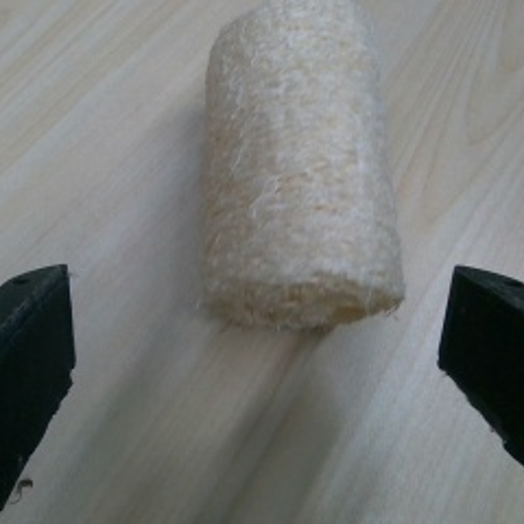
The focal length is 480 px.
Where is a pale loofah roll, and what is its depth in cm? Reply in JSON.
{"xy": [302, 247], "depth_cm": 9.5}
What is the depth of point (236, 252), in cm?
10.2
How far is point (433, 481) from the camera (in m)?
0.124
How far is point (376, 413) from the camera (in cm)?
13.0
